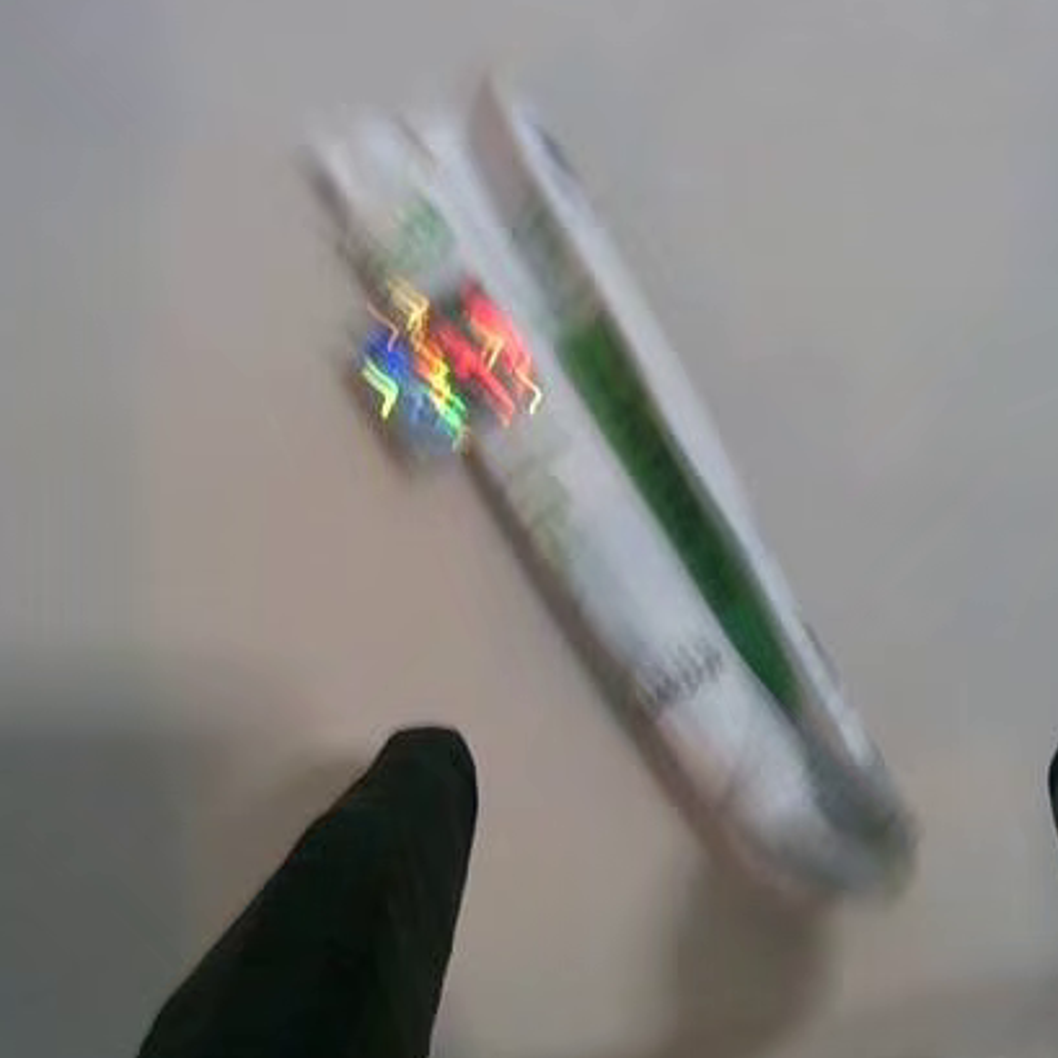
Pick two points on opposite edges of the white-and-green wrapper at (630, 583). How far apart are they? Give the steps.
True size ≈ 13.5 cm
Edges: (374, 116), (801, 894)
Size in the image = √((801 - 374)² + (894 - 116)²) = 887 px
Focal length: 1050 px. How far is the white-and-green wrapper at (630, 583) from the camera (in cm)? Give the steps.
Distance from the camera = focal length · true size / size in the image = 1050 · 13.5 / 887 = 16.0 cm
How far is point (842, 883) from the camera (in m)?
0.145
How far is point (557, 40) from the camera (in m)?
0.175
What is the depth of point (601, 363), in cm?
15.9
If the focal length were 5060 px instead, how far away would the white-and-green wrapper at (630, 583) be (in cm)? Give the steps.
Distance from the camera = focal length · true size / size in the image = 5060 · 13.5 / 887 = 77.0 cm
